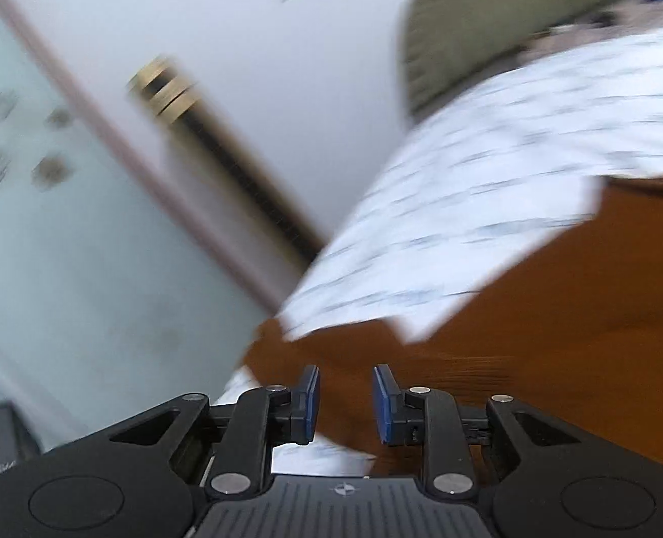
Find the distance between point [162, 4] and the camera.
33.3 in.

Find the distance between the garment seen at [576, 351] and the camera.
6.6 in.

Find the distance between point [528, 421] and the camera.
3.0 in.

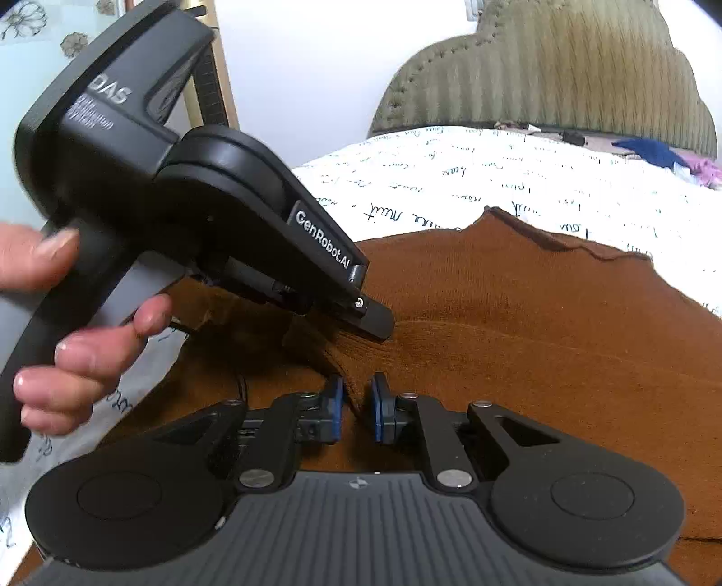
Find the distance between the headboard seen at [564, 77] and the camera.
33.5 in.

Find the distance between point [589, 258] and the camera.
9.2 in.

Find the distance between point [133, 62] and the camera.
2.8 in.

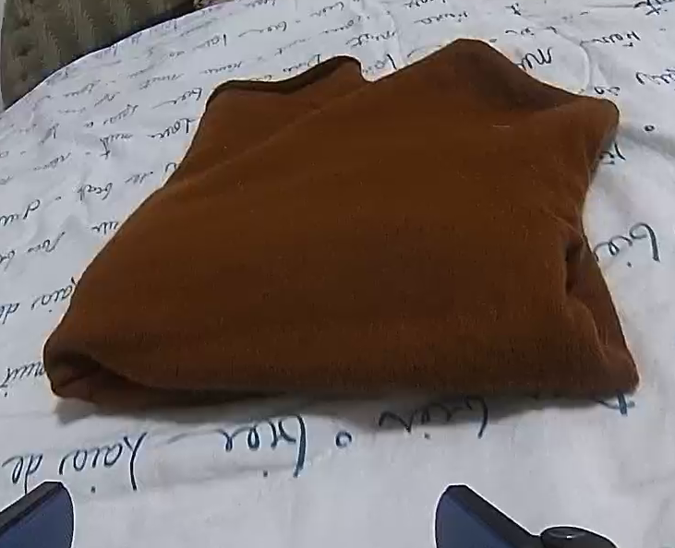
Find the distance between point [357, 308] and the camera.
8.8 in.

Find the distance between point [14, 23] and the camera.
44.9 in.

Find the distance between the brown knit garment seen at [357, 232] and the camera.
9.4 in.

